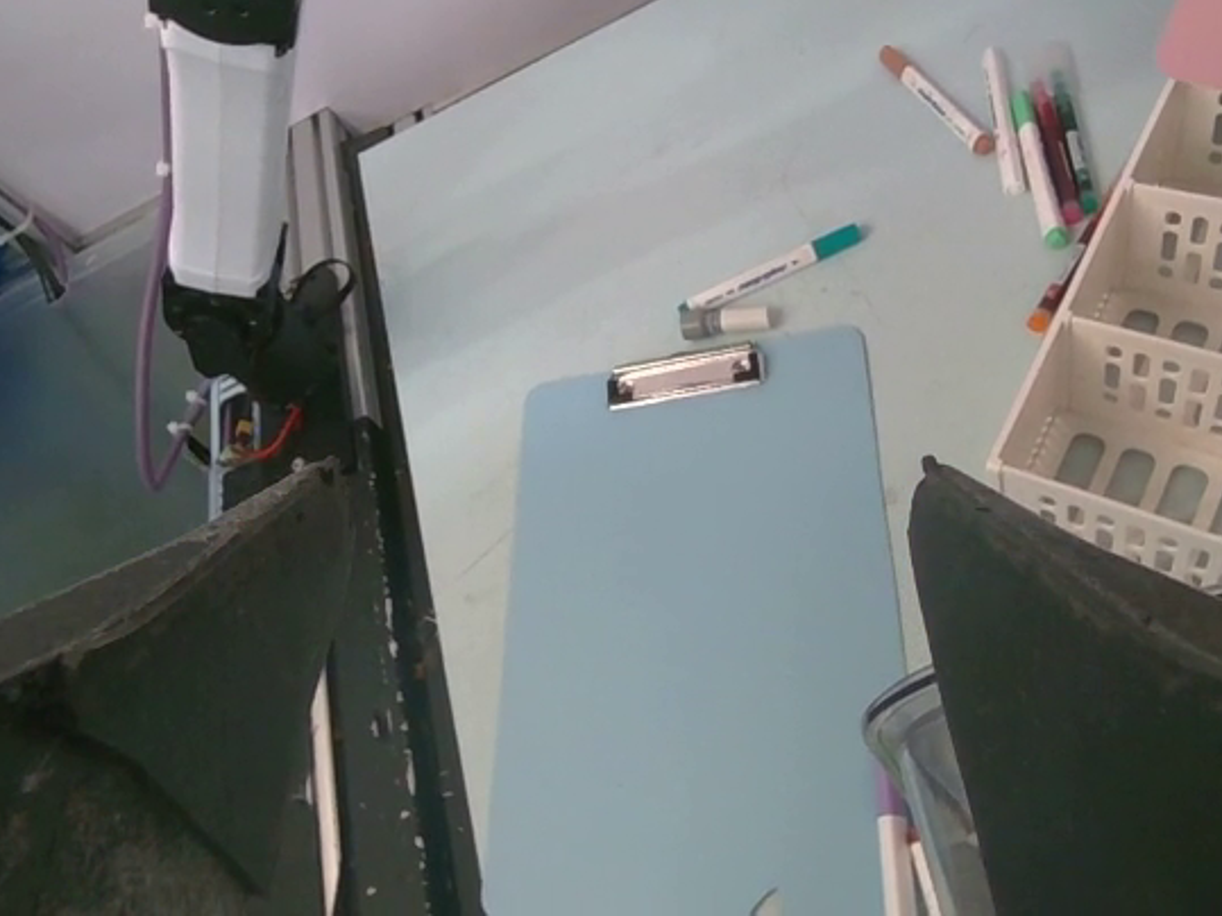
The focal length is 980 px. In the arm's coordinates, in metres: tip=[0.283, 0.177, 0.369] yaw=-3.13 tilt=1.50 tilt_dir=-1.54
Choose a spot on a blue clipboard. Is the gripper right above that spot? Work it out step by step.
Blue clipboard: at (706, 642)
Where the gripper would land: (898, 846)
Gap right in the picture ≈ -0.085 m
Gap up in the picture ≈ 0.104 m
Picture right, in the arm's axes = (cos(yaw), sin(yaw)) = (cos(-3.13), sin(-3.13)) = (-1.000, -0.012)
Picture up, in the arm's axes = (-sin(yaw), cos(yaw)) = (0.012, -1.000)
Move = gap right × picture right + gap up × picture up = -0.085 × (-1.000, -0.012) + 0.104 × (0.012, -1.000) = (0.086, -0.103) m
Target = tip + move = (0.283, 0.177) + (0.086, -0.103) = (0.369, 0.074) m
Length of the move = √(0.086² + (-0.103)²) = 0.134 m
Lined up (within 0.02 m)? 0.134 ≥ 0.02, so no
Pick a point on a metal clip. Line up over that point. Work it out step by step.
Metal clip: at (713, 370)
Where the gripper would land: (898, 846)
Gap right in the picture ≈ -0.071 m
Gap up in the picture ≈ 0.268 m
Picture right, in the arm's axes = (cos(yaw), sin(yaw)) = (cos(-3.13), sin(-3.13)) = (-1.000, -0.012)
Picture up, in the arm's axes = (-sin(yaw), cos(yaw)) = (0.012, -1.000)
Move = gap right × picture right + gap up × picture up = -0.071 × (-1.000, -0.012) + 0.268 × (0.012, -1.000) = (0.074, -0.267) m
Target = tip + move = (0.283, 0.177) + (0.074, -0.267) = (0.357, -0.090) m
Length of the move = √(0.074² + (-0.267)²) = 0.277 m
Lined up to begin with (within 0.02 m)? 0.277 ≥ 0.02, so no
